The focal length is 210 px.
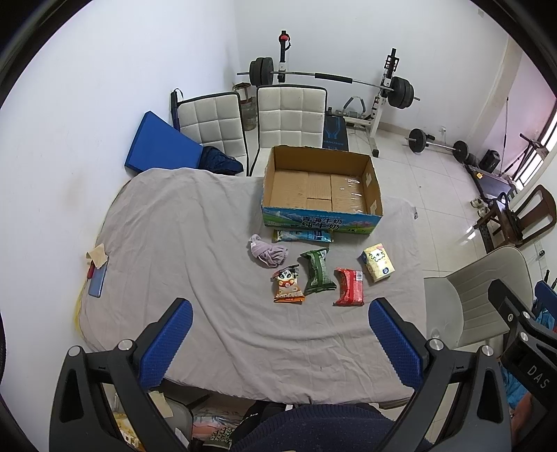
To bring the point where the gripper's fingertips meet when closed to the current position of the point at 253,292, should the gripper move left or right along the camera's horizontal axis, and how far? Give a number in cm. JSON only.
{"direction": "left", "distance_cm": 6.8}

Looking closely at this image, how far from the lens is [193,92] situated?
104.5 cm

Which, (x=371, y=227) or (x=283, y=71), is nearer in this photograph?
(x=371, y=227)

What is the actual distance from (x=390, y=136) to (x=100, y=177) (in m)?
2.58

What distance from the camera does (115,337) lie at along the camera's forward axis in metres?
0.44

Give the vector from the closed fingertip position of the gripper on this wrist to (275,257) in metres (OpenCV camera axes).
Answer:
(-0.013, 0.024, 0.433)

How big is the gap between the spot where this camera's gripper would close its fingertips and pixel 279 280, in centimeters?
41.2

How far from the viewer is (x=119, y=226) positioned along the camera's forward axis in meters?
0.59

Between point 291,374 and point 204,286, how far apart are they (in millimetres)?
316

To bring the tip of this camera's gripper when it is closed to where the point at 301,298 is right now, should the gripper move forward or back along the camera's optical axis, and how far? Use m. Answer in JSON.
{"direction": "forward", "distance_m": 0.384}

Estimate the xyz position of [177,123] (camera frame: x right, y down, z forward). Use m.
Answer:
(-0.546, -0.593, 0.930)

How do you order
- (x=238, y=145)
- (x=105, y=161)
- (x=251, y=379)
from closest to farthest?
(x=251, y=379) < (x=105, y=161) < (x=238, y=145)

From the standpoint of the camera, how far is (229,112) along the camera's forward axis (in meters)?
0.96

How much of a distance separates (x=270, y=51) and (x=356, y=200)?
1841mm

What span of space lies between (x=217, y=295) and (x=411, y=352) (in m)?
0.51

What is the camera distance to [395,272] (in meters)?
0.55

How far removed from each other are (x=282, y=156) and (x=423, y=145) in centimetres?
198.3

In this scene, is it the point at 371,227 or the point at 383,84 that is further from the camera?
the point at 383,84

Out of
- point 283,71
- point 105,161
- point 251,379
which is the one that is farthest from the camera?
point 283,71

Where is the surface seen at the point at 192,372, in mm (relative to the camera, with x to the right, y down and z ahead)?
(-220, 344, 420)

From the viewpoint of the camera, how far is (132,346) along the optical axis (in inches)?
2.62

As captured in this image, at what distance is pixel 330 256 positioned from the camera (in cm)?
57.6

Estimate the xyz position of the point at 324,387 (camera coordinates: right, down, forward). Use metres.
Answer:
(0.107, 0.367, 0.410)

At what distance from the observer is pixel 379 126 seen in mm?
2045

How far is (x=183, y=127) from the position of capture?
38.31 inches

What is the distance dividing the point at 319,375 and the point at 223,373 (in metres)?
0.23
